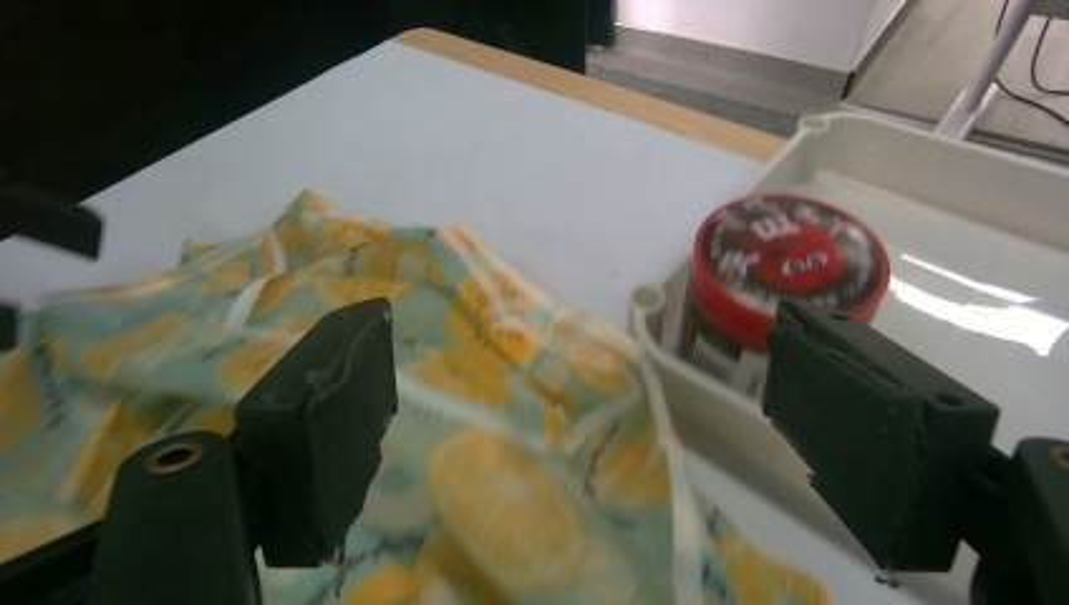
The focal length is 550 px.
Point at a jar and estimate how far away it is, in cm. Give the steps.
Position in the image: (780, 245)
Opposite edges: (696, 333), (857, 220)
Span in the image = √((857 − 696)² + (333 − 220)²) = 197 px
Actual span ≈ 6.9 cm
Depth = focal length × actual span ÷ span in the image = 550 × 6.9 ÷ 197 = 19.3 cm
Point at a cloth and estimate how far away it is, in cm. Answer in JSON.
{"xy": [535, 505], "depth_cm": 18.5}
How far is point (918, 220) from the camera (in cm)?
29.5
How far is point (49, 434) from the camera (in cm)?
24.8
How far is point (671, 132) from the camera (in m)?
0.377
